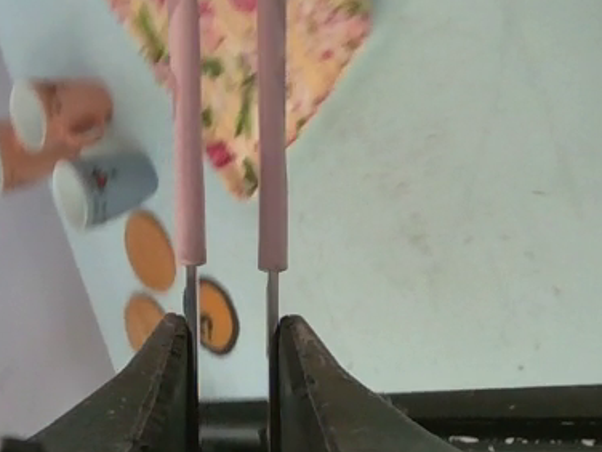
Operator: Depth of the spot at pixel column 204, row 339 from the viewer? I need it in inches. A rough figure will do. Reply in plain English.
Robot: The z-distance from the camera to the spot at pixel column 204, row 339 is 28in.
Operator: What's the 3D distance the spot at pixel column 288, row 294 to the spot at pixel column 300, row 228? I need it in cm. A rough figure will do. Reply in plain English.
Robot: Between the spot at pixel column 288, row 294 and the spot at pixel column 300, row 228, the distance is 7cm.
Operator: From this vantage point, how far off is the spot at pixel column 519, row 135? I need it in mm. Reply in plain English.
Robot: The z-distance from the camera to the spot at pixel column 519, row 135 is 400mm.
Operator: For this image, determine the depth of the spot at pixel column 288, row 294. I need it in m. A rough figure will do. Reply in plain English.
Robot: The z-distance from the camera to the spot at pixel column 288, row 294 is 0.59m.
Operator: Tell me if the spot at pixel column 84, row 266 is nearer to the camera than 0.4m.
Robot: no
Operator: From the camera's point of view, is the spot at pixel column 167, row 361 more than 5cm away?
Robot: yes
